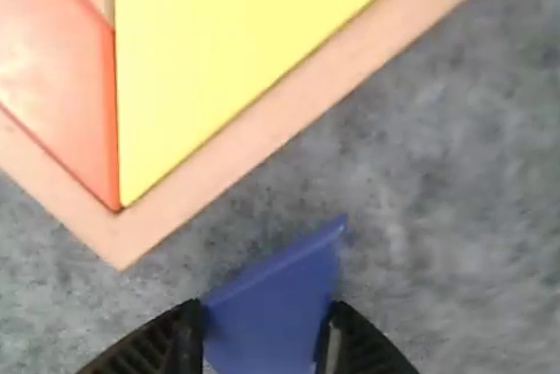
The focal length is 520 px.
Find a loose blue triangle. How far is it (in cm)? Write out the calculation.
Position in the image: (280, 288)
Opposite edges: (203, 304), (318, 332)
Apparent size = √((318 − 203)² + (332 − 304)²) = 118 px
Real size ≈ 2.7 cm
Distance from the camera = focal length × real size / apparent size = 520 × 2.7 / 118 = 11.9 cm
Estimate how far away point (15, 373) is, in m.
0.141
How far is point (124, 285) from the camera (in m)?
0.127
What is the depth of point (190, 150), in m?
0.099
